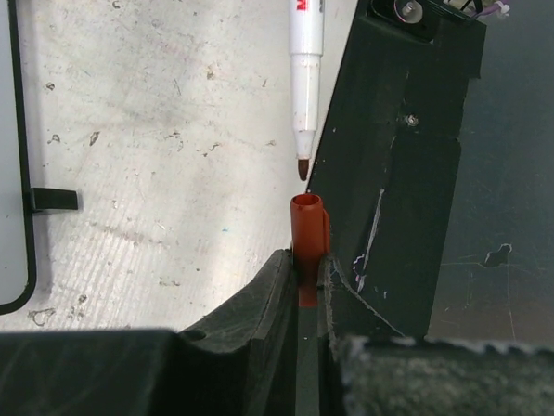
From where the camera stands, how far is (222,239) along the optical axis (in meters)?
0.302

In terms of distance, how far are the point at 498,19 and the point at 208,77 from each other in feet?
1.002

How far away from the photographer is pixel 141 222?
0.292 m

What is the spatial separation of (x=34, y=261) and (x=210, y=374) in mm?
253

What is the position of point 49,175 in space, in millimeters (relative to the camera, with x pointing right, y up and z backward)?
(-150, 22, -284)

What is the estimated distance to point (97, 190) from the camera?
0.289 m

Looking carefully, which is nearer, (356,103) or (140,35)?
(140,35)

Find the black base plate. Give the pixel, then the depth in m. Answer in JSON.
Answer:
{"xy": [394, 173], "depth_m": 0.340}

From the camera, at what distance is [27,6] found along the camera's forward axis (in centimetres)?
29.5

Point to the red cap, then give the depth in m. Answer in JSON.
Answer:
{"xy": [308, 228], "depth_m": 0.134}

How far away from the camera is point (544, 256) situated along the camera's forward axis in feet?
1.196

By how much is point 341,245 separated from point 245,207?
0.082 meters

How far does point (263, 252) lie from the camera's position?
12.10 inches

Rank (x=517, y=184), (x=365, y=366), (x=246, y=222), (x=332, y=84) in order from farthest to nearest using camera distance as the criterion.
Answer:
1. (x=517, y=184)
2. (x=332, y=84)
3. (x=246, y=222)
4. (x=365, y=366)

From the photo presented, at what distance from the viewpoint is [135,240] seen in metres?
0.289

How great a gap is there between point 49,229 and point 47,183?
1.22 inches

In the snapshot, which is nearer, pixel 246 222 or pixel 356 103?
pixel 246 222

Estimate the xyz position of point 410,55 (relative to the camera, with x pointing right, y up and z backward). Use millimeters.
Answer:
(124, 141, -361)

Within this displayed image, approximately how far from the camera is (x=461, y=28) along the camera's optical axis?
0.379 meters
